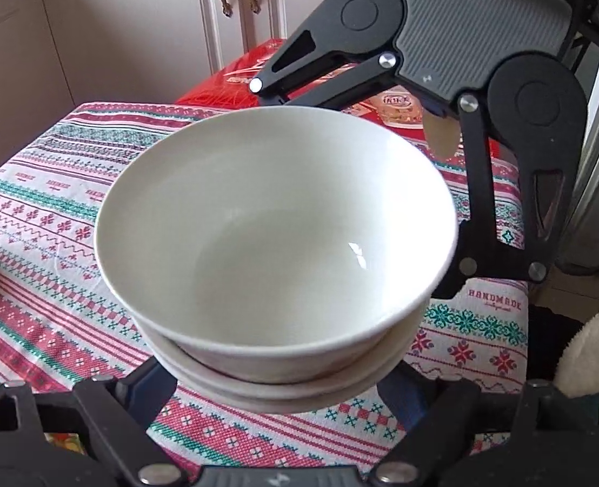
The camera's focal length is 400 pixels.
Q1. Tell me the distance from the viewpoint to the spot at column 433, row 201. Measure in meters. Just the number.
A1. 0.121

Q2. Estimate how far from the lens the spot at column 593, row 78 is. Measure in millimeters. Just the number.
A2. 492

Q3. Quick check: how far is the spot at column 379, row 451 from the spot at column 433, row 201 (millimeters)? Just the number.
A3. 139

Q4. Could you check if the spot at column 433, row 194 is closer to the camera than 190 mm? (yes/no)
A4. yes

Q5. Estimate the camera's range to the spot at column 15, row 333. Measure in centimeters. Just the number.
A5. 24.0

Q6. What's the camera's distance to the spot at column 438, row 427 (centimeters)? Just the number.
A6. 7.3

